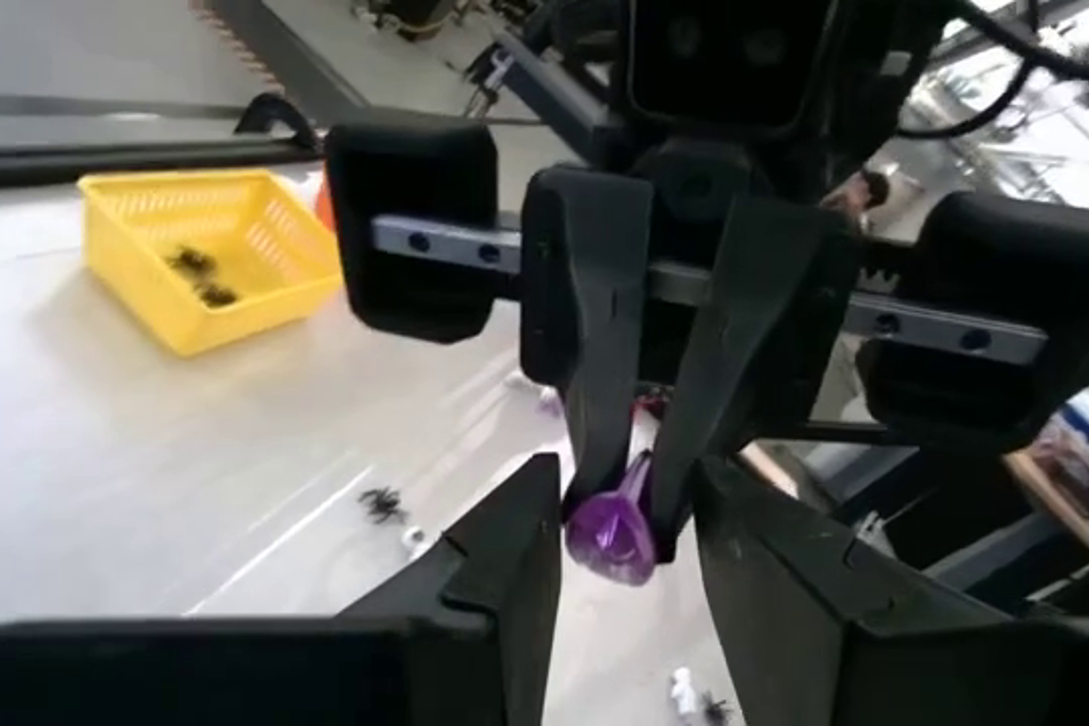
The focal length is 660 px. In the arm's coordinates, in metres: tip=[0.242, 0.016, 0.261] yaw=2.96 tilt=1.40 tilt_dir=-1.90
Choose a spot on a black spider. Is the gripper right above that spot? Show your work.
Black spider: pixel (378, 497)
Going straight down, the gripper lands at: (631, 483)
Offset right in the image: about 0.043 m (measured in the arm's xy plane; from this camera angle, the point appears left of the landing spot)
Offset up in the image: about 0.235 m (measured in the arm's xy plane; from this camera angle, the point appears below the landing spot)
Image right, in the arm's axes = (cos(yaw), sin(yaw)) = (cos(2.96), sin(2.96)) = (-0.984, 0.181)
Image up, in the arm's axes = (-sin(yaw), cos(yaw)) = (-0.181, -0.984)
Move = offset right * image right + offset up * image up = 0.043 * (-0.984, 0.181) + 0.235 * (-0.181, -0.984) = (-0.085, -0.223) m
Target = tip + move = (0.242, 0.016) + (-0.085, -0.223) = (0.157, -0.207) m
Distance to move = sqrt((-0.085)^2 + (-0.223)^2) = 0.239 m
Lined up (within 0.02 m)? 0.239 >= 0.02, so no
